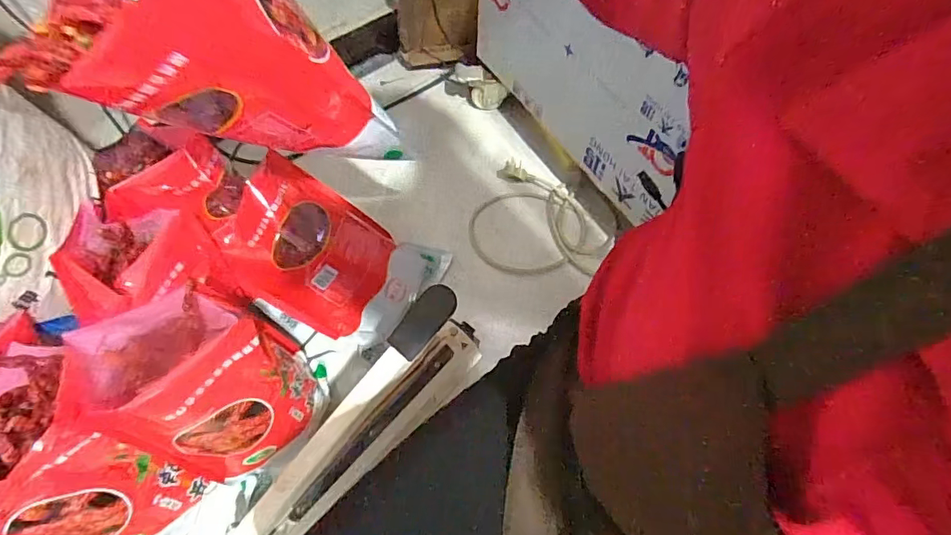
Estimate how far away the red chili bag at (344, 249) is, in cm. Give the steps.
Endpoints: (251, 174), (436, 284)
Real size ≈ 31.3 cm
Size in pixels = √((436 − 251)² + (284 − 174)²) = 215 px
Focal length ≈ 480 px
Depth = focal length × real size / size in pixels = 480 × 31.3 / 215 = 69.9 cm
